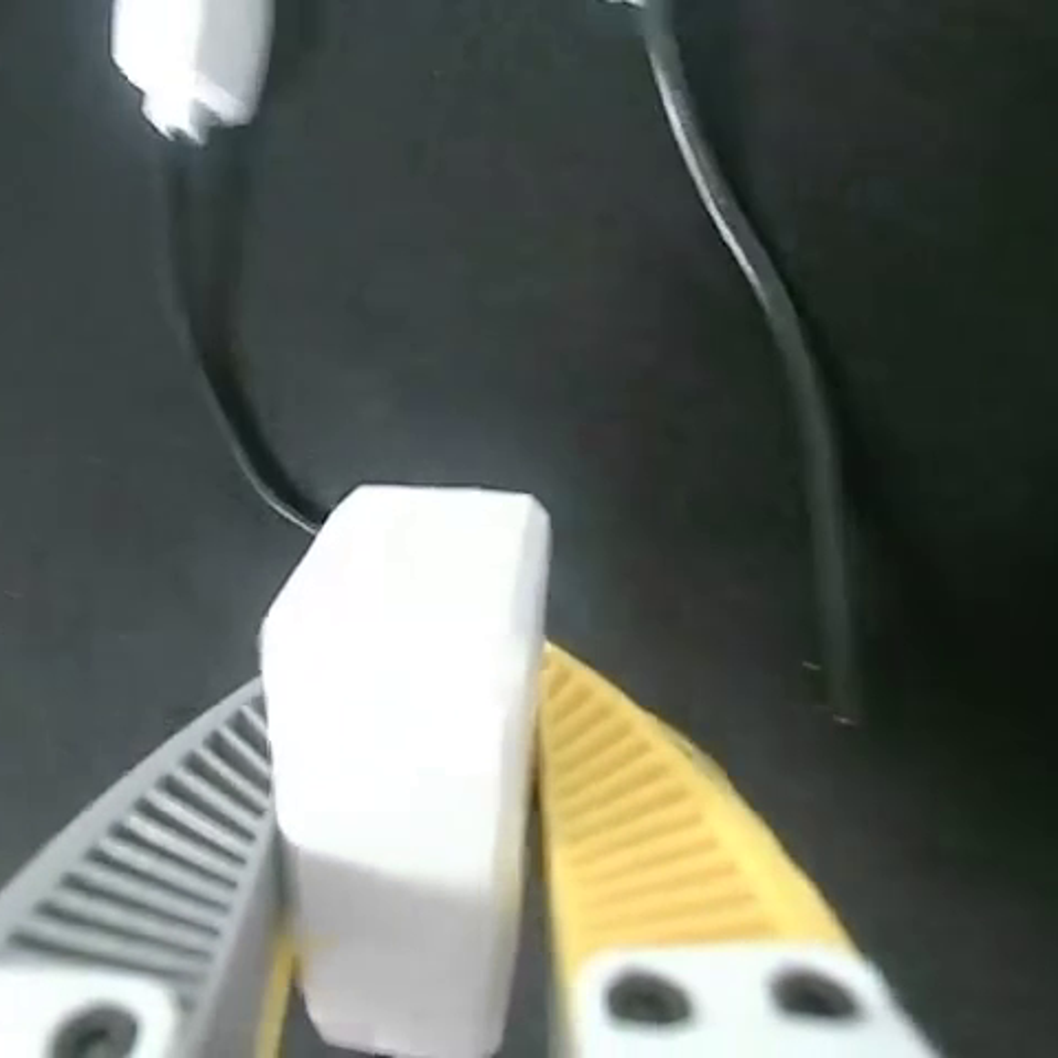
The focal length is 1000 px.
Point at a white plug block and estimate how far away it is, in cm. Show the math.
Position in the image: (192, 54)
Opposite edges: (122, 70), (265, 70)
Size in pixels = 265 − 122 = 143 px
Real size ≈ 3.2 cm
Distance = focal length × real size / size in pixels = 1000 × 3.2 / 143 = 22.4 cm
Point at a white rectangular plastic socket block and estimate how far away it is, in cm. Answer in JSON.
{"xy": [380, 715], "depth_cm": 9.1}
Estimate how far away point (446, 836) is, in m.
0.097
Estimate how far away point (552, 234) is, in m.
0.196
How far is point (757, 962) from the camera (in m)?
0.075
